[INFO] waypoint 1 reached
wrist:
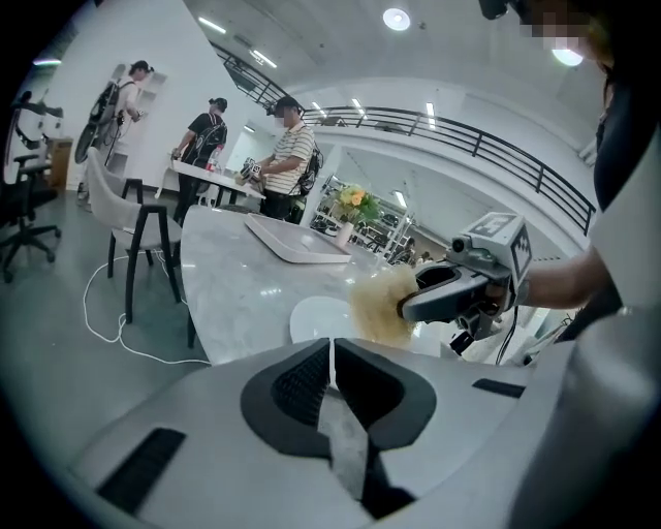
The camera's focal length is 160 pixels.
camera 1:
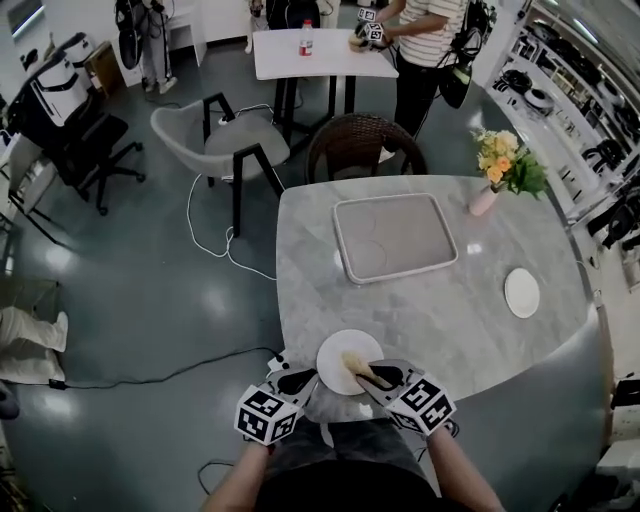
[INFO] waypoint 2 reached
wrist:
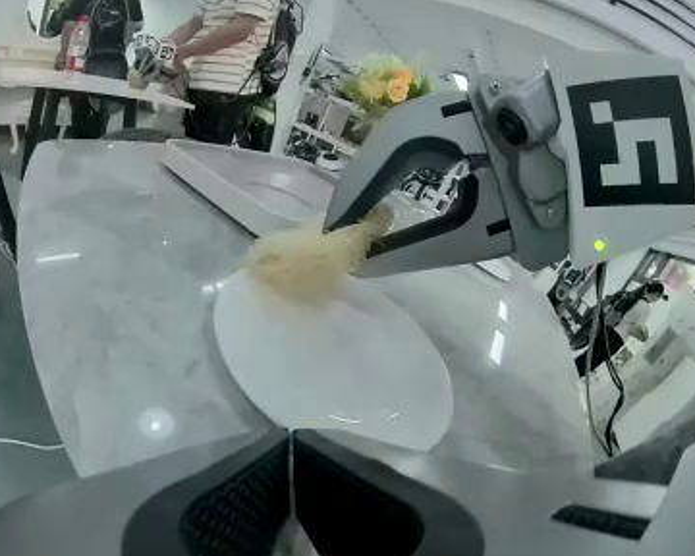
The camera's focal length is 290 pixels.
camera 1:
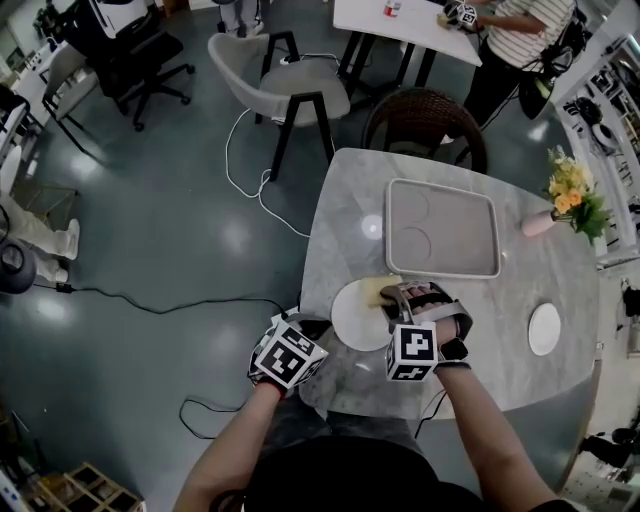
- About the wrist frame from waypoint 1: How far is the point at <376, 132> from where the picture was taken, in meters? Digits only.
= 2.681
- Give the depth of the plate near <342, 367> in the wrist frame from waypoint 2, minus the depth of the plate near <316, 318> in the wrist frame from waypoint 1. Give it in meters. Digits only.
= -0.045
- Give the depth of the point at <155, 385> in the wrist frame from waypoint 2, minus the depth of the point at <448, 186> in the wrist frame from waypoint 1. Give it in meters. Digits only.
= -2.472
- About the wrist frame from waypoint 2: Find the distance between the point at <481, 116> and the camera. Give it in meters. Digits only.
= 0.142
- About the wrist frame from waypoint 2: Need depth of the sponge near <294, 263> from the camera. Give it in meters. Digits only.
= 0.166
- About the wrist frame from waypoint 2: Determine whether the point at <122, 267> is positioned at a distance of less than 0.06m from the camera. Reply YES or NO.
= NO
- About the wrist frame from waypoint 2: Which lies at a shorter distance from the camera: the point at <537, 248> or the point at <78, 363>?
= point at <78, 363>
